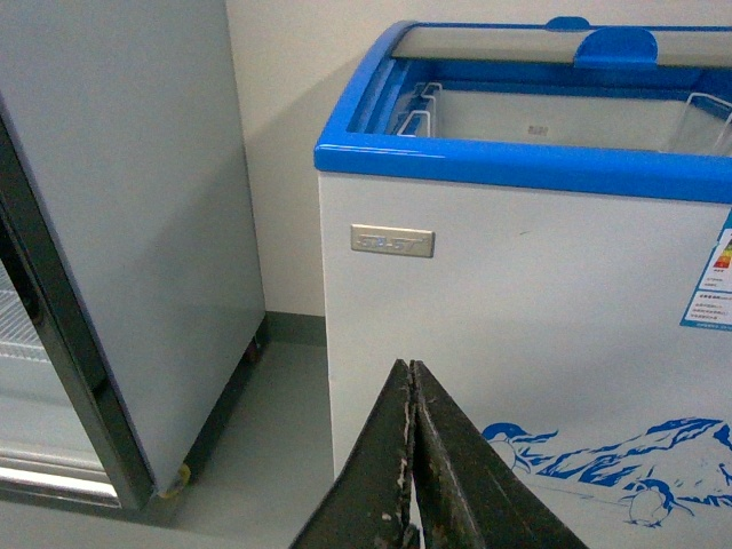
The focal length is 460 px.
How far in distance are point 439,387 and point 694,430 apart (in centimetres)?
46.9

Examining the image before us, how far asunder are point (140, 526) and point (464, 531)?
96.9 centimetres

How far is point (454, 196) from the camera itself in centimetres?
35.8

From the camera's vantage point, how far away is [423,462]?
81mm

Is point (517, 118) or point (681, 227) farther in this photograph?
point (517, 118)

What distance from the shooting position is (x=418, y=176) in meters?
0.355

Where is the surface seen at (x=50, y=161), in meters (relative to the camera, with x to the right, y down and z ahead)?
(-0.352, -0.133, 0.505)

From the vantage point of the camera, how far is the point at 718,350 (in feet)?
1.252

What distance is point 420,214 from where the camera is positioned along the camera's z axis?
372 mm

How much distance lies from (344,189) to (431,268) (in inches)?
3.95

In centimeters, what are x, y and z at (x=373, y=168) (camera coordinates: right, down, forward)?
(0.6, -8.8, 36.0)

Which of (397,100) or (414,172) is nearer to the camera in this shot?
(414,172)

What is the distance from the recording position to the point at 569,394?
0.437 m

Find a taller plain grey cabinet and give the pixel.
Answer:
(127, 206)

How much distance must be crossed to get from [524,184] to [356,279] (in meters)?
0.166

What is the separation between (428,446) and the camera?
7.8cm

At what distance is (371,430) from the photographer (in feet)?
0.247

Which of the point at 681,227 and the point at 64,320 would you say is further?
the point at 64,320
